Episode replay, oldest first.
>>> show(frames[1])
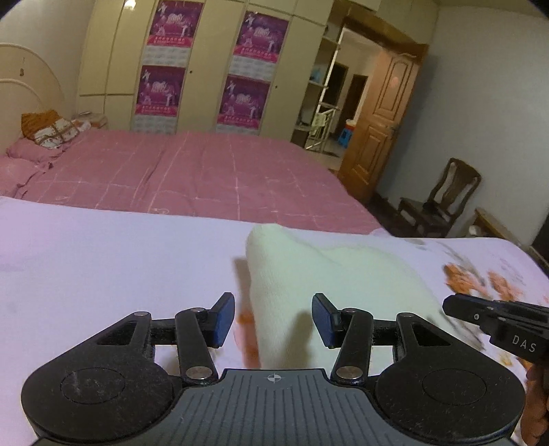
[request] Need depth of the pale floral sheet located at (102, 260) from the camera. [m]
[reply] About 0.21 metres.
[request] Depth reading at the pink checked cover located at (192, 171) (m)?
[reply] That's 1.05 metres.
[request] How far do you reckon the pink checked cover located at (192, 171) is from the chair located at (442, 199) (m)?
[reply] Straight line: 2.20 metres.
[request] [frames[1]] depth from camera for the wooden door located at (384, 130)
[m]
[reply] Approximately 2.59 metres.
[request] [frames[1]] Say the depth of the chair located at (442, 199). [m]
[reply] I'd say 2.07 metres.
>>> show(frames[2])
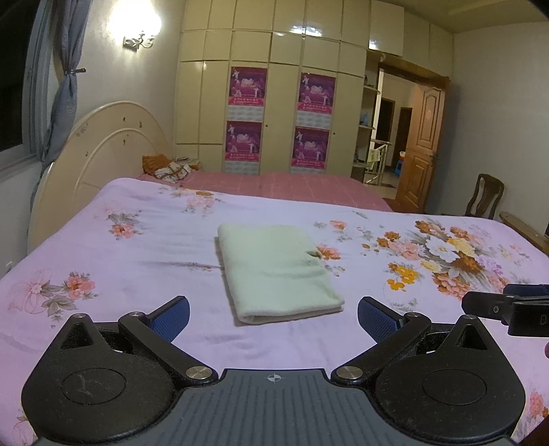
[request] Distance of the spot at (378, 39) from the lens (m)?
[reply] That's 2.12 metres.
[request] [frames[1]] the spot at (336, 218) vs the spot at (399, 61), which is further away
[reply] The more distant is the spot at (399, 61).
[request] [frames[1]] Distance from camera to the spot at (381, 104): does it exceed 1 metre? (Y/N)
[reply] Y
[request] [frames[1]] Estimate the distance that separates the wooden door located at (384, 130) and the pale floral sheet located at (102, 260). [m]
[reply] Looks like 3.04 metres.
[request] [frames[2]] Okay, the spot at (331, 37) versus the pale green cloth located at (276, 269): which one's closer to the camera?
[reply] The nearer one is the pale green cloth located at (276, 269).
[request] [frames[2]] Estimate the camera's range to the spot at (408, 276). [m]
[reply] Approximately 0.54 metres.
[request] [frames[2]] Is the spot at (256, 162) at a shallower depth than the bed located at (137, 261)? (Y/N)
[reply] N
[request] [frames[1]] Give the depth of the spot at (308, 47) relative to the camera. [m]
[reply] The spot at (308, 47) sits about 1.85 metres away.
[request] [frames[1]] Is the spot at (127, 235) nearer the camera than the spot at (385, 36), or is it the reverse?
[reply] The closer one is the spot at (127, 235).
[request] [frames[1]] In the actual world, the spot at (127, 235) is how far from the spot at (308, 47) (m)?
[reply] Roughly 2.40 metres.
